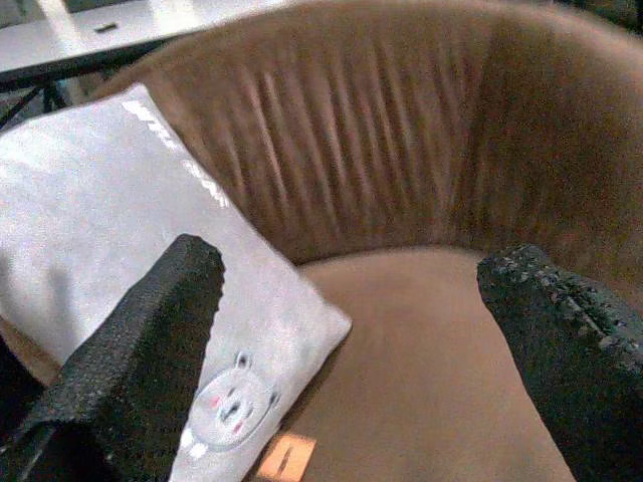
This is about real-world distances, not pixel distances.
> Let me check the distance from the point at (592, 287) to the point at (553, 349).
Roughly 1.4 cm
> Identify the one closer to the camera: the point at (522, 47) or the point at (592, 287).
The point at (592, 287)
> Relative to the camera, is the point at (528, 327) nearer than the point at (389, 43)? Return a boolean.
True
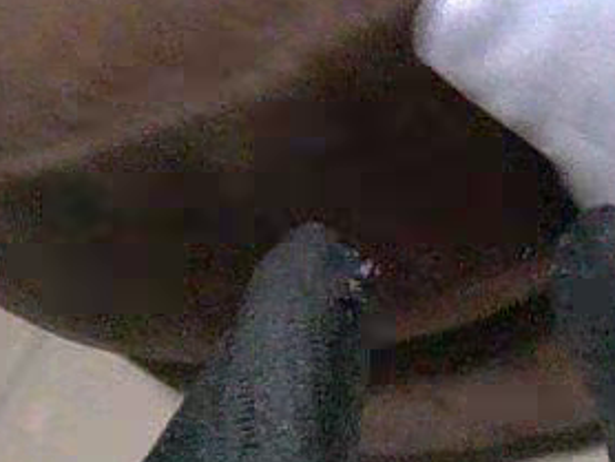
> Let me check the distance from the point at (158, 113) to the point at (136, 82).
Roughly 1.1 cm
